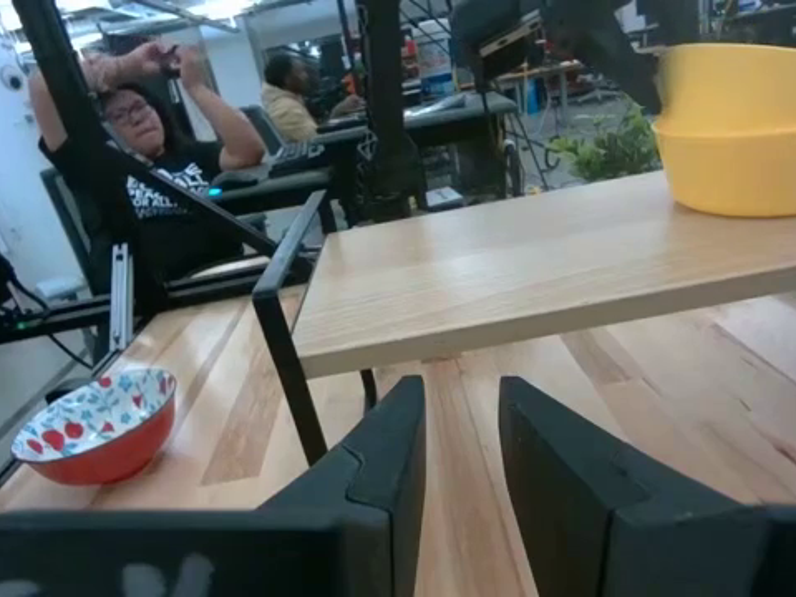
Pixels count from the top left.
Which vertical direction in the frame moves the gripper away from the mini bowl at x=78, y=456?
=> up
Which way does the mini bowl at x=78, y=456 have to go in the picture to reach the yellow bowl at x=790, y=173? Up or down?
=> up
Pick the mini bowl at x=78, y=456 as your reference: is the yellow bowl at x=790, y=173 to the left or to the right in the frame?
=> right
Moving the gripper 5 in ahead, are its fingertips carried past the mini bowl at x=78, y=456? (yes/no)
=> no
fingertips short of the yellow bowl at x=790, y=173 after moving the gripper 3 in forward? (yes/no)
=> yes
